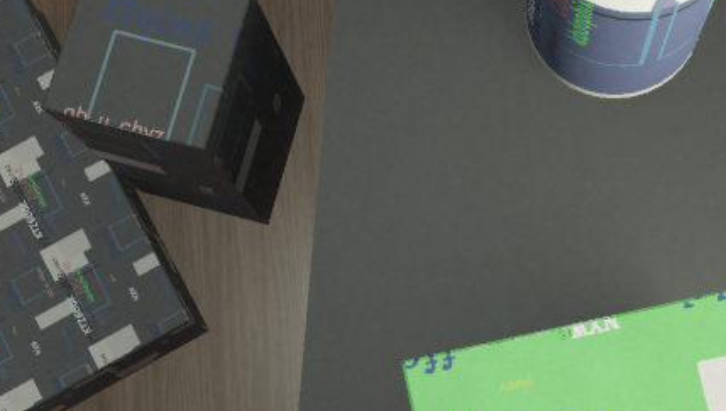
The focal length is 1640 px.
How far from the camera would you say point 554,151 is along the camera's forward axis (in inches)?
24.83

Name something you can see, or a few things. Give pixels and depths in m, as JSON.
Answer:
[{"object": "box", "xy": [178, 87], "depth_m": 0.679}]

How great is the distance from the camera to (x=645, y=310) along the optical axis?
463mm

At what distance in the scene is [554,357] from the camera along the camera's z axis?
462 millimetres

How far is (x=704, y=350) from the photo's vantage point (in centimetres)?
45.9

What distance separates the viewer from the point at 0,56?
32.69 inches

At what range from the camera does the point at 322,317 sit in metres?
0.627

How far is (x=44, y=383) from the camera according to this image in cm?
79.9

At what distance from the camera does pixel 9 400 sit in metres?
0.799
